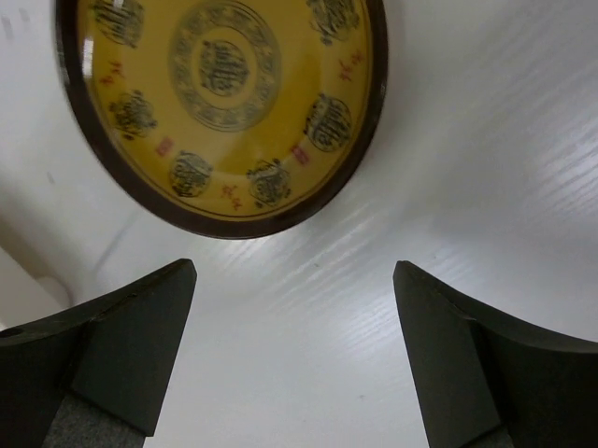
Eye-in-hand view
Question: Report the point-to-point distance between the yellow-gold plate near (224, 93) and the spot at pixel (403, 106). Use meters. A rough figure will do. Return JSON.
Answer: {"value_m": 0.08}

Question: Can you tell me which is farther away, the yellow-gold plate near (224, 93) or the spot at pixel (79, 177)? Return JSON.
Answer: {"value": "spot at pixel (79, 177)"}

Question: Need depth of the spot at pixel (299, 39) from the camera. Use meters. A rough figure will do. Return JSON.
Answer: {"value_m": 0.15}

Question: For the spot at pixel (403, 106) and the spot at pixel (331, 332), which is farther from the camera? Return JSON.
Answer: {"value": "spot at pixel (331, 332)"}

